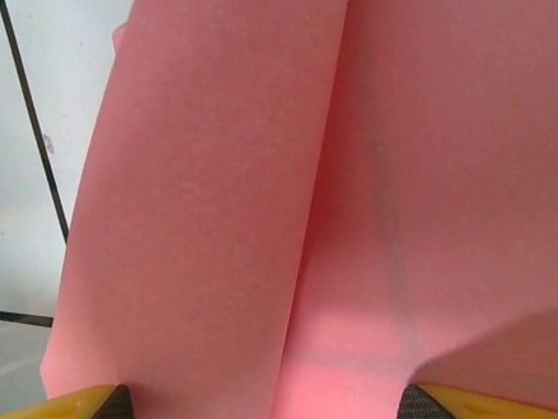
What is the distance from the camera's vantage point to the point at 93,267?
9.0 cm

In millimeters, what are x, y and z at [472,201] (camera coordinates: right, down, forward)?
(29, -1, 77)

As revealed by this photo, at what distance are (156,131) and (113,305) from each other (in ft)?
0.11

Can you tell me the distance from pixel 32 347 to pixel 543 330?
0.552ft

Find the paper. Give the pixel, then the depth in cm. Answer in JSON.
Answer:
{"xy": [388, 166], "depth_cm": 8.3}

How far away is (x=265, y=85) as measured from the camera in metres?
0.08

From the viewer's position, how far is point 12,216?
16.0 cm

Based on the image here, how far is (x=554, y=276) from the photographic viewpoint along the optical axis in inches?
2.86

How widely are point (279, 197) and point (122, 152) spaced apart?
2.8cm

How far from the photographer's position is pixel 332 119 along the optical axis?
87 millimetres

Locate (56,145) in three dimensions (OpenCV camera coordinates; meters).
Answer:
(-0.061, -0.018, 0.136)

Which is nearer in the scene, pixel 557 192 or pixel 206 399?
pixel 557 192

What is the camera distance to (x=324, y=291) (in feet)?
0.32

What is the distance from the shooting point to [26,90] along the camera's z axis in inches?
5.41

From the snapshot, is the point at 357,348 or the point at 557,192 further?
the point at 357,348

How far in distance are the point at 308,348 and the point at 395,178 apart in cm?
4.1

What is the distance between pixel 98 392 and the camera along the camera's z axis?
82mm
